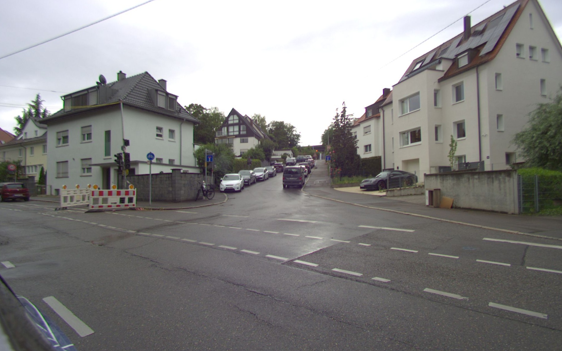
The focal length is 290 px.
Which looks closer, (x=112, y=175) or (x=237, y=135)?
(x=112, y=175)

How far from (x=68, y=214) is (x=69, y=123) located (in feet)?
62.9

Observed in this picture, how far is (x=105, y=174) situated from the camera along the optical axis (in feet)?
82.9

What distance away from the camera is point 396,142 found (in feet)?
94.6

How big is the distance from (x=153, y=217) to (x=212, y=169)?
41.3 feet

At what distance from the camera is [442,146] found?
25.3m

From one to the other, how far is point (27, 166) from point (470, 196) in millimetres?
56087

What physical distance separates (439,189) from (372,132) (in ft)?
106

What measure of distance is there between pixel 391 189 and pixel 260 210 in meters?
10.7

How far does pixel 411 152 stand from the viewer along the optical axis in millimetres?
26979

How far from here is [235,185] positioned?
24249 millimetres

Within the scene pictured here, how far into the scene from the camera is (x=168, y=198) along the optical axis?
57.5ft

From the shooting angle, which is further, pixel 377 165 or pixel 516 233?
pixel 377 165

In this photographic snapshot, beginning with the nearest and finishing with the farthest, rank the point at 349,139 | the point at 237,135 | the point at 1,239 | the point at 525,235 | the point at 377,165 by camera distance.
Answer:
the point at 525,235 < the point at 1,239 < the point at 349,139 < the point at 377,165 < the point at 237,135

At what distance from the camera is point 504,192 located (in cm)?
1064

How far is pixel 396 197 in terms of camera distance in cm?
1745

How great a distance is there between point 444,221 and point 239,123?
63.0 m

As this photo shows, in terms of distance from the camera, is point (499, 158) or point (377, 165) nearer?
point (499, 158)

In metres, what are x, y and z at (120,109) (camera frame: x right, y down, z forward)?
(-13.35, -5.31, 24.21)

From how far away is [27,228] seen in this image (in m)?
9.44

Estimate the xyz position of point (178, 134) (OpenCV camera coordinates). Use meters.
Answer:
(-10.33, -4.03, 29.34)

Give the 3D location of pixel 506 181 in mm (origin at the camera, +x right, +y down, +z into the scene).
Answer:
(8006, 205, 10545)

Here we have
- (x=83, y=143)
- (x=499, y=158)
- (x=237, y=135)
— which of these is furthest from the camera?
(x=237, y=135)
